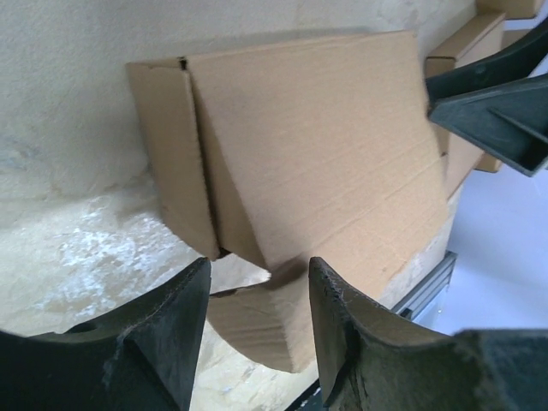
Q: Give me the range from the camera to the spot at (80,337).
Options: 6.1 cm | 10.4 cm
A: 6.1 cm
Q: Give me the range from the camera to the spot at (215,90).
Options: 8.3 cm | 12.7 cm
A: 12.7 cm
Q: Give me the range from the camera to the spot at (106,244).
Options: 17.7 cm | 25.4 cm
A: 17.7 cm
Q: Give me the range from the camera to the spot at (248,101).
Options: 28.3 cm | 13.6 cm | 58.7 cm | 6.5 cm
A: 13.6 cm
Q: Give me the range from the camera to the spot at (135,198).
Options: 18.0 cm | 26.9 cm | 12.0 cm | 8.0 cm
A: 18.0 cm
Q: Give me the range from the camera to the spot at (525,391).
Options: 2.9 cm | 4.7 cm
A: 2.9 cm
